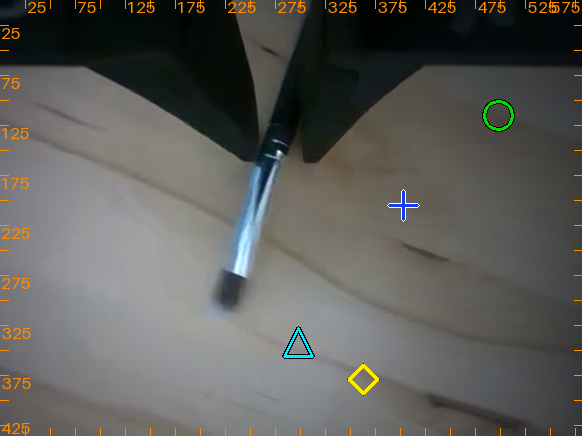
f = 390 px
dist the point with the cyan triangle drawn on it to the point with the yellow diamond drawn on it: 0.7 inches
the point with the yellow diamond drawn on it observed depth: 3.6 inches
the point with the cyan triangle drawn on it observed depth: 3.7 inches
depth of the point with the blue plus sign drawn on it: 3.7 inches
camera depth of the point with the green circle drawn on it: 3.7 inches
